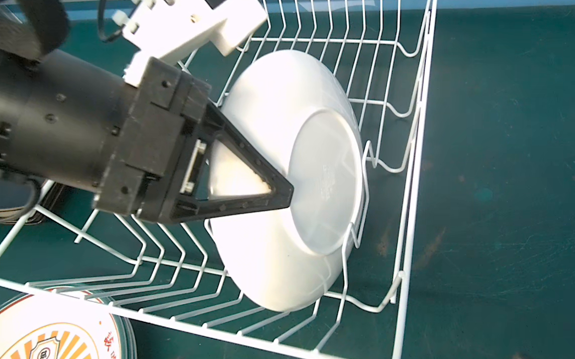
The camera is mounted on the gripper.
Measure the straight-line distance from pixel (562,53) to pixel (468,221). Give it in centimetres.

~27.6 centimetres.

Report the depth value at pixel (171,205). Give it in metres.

~0.192 metres.

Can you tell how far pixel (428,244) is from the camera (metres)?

~0.330 metres.

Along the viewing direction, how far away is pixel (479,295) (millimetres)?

~293 millimetres.

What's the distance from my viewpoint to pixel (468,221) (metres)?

~0.330 metres.

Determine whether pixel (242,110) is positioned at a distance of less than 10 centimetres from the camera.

No.

